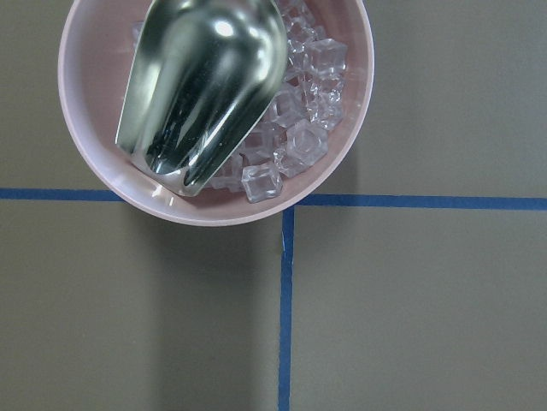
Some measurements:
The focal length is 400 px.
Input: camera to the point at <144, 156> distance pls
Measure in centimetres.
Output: About 27.7 centimetres from the camera.
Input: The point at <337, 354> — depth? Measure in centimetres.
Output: Looks like 33.5 centimetres.
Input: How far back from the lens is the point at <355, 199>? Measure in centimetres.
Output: Its depth is about 33.5 centimetres.
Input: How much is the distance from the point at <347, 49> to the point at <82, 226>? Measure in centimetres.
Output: Looks like 26.6 centimetres.
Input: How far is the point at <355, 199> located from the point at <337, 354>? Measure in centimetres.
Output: It's about 13.3 centimetres.
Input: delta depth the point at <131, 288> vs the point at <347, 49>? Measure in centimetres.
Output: by 7.3 centimetres
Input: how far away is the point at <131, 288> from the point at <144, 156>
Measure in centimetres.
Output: Around 13.3 centimetres.
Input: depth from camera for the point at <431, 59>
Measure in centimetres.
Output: Depth: 33.2 centimetres.
